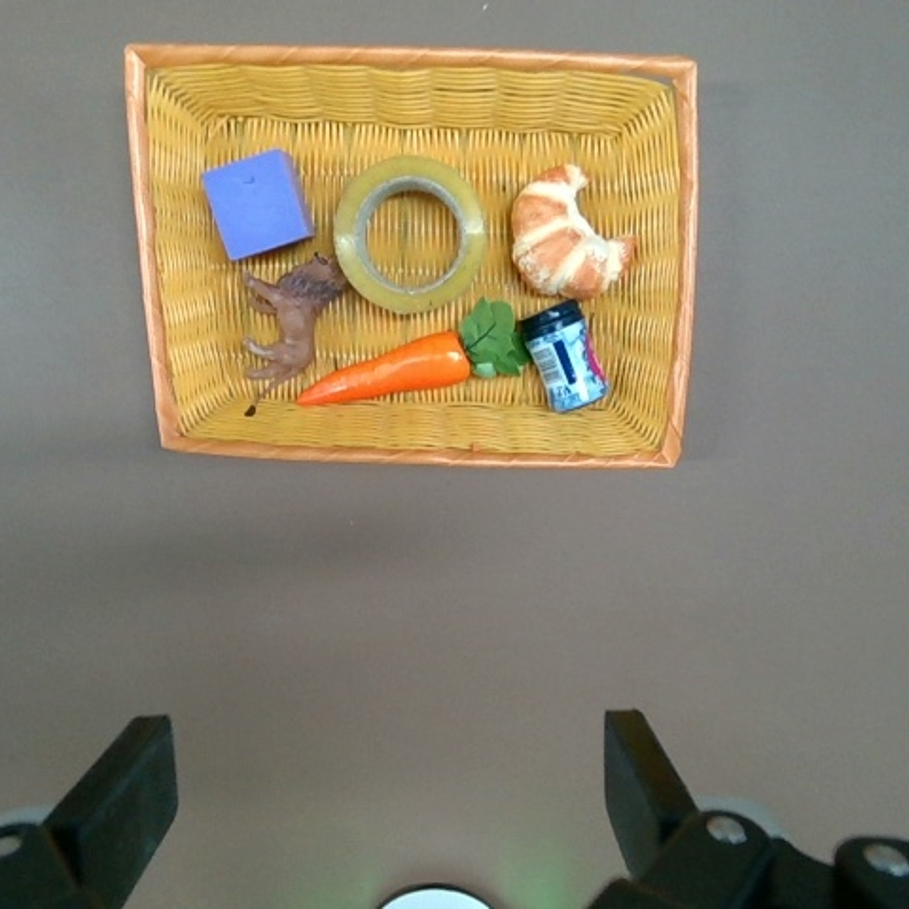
Which way and how far, on each of its three axes, should the hand travel to reach the small can? No need to be exact. 10 cm to the right, 11 cm up, 40 cm forward
Am I, at my fingertips, closer than 20 cm to the carrot at (487, 349)? (yes/no) no
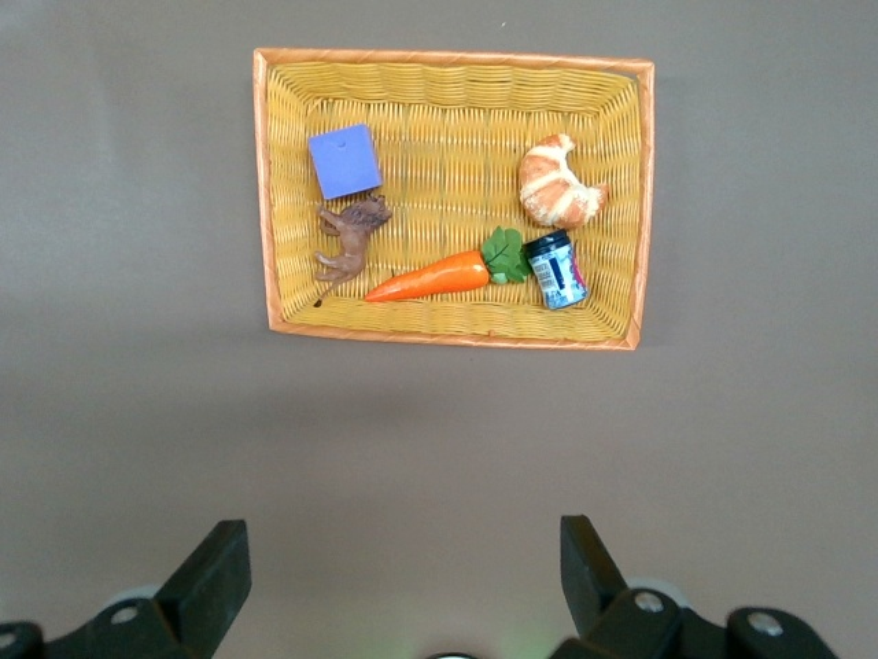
Which way and how far, on each of its three axes, should the hand travel to reach the carrot at (468, 271)? No need to be exact. 4 cm to the right, 8 cm up, 42 cm forward
Am I, at my fingertips, closer than 60 cm to the small can? (yes/no) yes
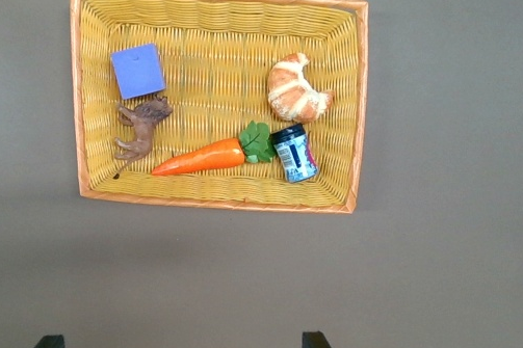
Which way and how far, on each of its three axes, should the hand travel to reach the purple cube? No need to be exact. 9 cm to the left, 18 cm up, 40 cm forward
Am I, at my fingertips, closer than 20 cm to the carrot at (225, 154)? (yes/no) no
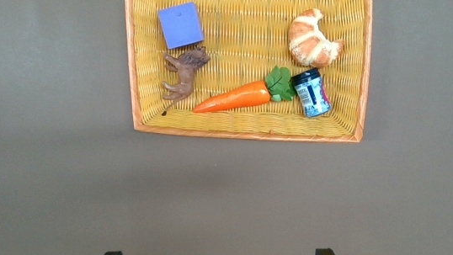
Which way and how far, on each of its three axes, should the hand travel to reach the croissant? No need to be exact. 13 cm to the right, 16 cm up, 40 cm forward
Am I, at my fingertips, closer than 100 cm to the purple cube? (yes/no) yes
